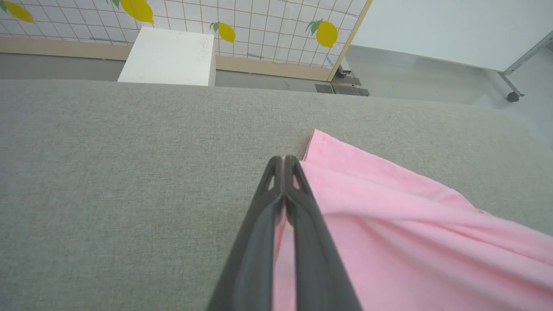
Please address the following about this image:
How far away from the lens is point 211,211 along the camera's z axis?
19.1cm

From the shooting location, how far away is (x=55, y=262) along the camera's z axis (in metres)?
0.150

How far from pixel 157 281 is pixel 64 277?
0.067 m

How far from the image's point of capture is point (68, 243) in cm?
15.8

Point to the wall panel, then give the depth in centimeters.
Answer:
[277, 17], 61.4 centimeters

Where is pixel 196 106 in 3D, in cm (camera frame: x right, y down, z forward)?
(-9.4, -4.9, 25.4)

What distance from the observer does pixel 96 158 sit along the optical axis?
0.646ft

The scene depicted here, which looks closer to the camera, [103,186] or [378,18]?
[103,186]

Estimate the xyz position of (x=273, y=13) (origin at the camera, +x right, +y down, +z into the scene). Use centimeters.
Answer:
(-0.5, -38.5, 60.3)

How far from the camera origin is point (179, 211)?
186mm

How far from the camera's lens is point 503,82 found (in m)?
1.170

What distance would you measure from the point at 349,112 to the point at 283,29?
46.9 cm

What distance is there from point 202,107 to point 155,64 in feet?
1.267

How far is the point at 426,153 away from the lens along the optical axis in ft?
0.949

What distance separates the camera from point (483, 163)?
0.309 metres

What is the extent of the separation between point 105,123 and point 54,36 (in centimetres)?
66.7

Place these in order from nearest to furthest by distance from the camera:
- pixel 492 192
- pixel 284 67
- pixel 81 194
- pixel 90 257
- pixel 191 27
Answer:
1. pixel 90 257
2. pixel 81 194
3. pixel 492 192
4. pixel 191 27
5. pixel 284 67
